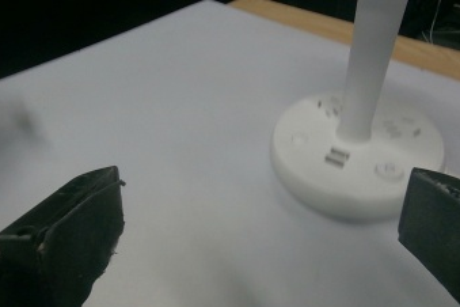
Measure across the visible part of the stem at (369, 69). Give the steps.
Physical span: about 2.1 cm
Edges: (348, 66), (385, 72)
Span in the image = sqrt((385 - 348)^2 + (72 - 66)^2) = 37 px
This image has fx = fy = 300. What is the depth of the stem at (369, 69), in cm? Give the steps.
Distance = focal length * physical span / span in the image = 300 * 2.1 / 37 = 17.0 cm
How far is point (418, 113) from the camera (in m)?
0.221
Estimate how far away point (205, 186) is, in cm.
23.5
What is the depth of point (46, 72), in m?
0.415
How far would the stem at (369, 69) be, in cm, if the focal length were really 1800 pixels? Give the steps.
Distance = focal length * physical span / span in the image = 1800 * 2.1 / 37 = 102.2 cm
